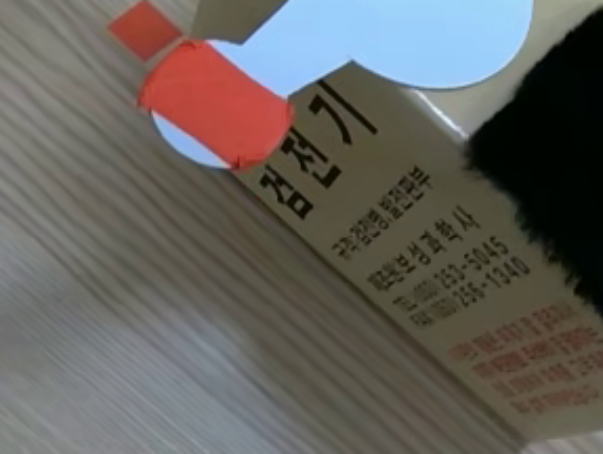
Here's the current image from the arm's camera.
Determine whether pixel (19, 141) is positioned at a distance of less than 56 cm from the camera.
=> yes
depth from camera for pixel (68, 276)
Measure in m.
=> about 0.265 m
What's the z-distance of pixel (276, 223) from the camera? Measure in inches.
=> about 11.4 in
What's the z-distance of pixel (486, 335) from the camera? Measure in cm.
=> about 24.9 cm
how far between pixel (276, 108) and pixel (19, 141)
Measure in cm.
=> about 12.5 cm
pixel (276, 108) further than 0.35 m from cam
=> no
